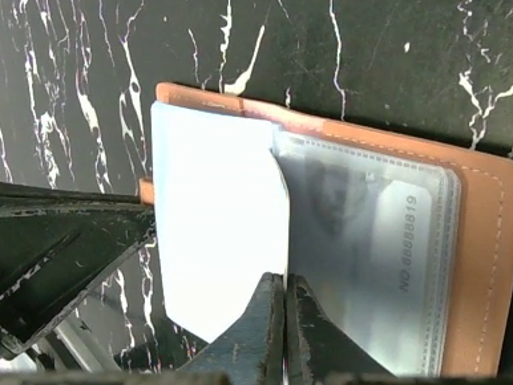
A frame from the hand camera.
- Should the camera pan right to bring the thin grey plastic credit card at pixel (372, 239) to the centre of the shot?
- yes
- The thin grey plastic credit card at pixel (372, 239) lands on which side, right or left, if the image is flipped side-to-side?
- left
